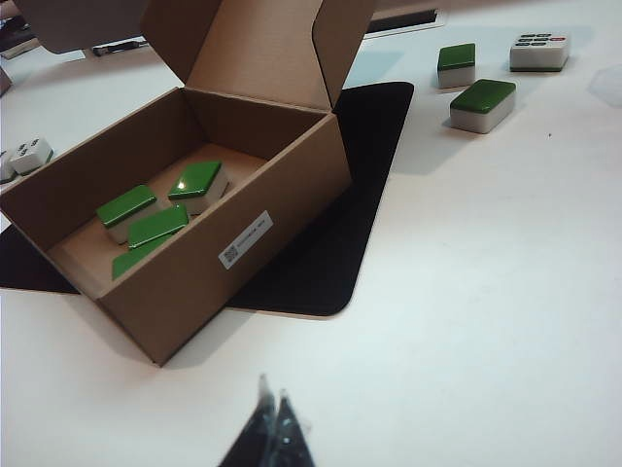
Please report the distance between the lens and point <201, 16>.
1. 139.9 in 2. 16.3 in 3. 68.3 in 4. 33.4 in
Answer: 2
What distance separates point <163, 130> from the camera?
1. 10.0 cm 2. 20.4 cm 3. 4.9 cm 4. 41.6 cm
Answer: 4
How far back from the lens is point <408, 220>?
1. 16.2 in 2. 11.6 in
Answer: 2
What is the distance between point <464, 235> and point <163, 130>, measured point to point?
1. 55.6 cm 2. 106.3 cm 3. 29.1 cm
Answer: 3
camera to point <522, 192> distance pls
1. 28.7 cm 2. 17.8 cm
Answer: 1
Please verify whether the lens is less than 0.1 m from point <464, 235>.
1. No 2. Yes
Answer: 1
